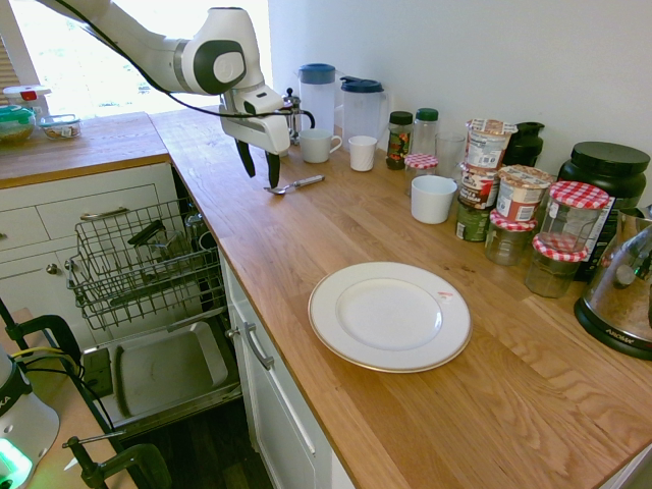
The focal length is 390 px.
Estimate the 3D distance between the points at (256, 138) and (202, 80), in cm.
17.6
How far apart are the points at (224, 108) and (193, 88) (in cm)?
17.4
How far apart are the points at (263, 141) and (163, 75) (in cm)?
20.7
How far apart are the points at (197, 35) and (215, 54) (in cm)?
5.2
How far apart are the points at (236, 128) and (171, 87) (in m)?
0.171
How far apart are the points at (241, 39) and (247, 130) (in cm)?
17.7
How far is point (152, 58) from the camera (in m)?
0.670
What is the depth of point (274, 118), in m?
0.745
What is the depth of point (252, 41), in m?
0.702
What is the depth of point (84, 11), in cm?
48.3
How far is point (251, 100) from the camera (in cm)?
73.2
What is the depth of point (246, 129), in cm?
81.1
